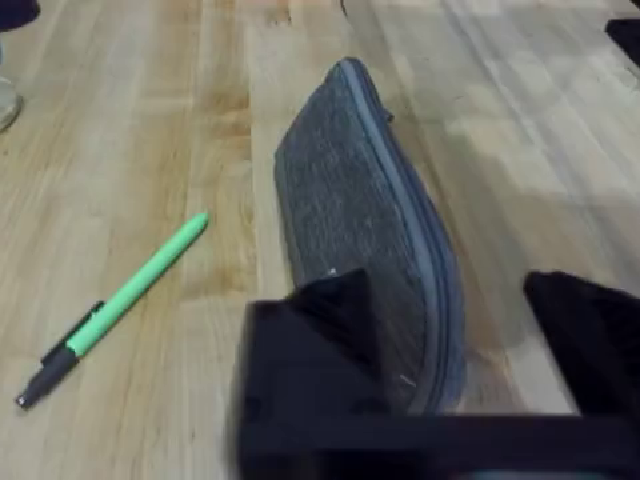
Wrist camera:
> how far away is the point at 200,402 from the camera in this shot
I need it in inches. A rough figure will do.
Somewhere near 10 in.
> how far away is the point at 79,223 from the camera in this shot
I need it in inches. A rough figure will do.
Somewhere near 13 in.
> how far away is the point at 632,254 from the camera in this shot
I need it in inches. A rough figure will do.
Somewhere near 13 in.
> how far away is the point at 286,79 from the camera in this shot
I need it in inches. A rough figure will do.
Somewhere near 17 in.
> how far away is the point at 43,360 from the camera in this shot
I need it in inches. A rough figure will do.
Somewhere near 10 in.
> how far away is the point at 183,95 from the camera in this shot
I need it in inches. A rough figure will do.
Somewhere near 16 in.
